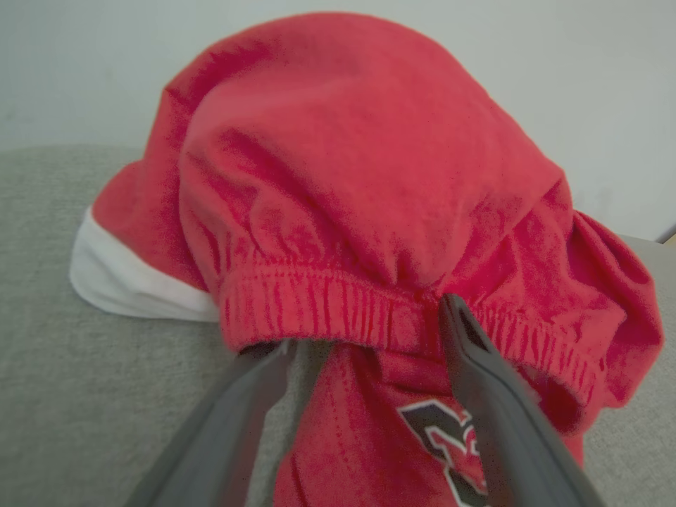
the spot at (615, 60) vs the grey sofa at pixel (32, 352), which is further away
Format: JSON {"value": "spot at (615, 60)"}
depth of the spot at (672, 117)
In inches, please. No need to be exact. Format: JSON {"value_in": 21}
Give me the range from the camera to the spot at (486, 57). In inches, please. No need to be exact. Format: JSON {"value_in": 17}
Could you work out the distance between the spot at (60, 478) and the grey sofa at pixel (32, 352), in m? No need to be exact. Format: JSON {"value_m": 0.04}
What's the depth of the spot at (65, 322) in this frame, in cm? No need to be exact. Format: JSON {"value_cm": 11}
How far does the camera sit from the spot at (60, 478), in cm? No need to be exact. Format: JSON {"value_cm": 8}
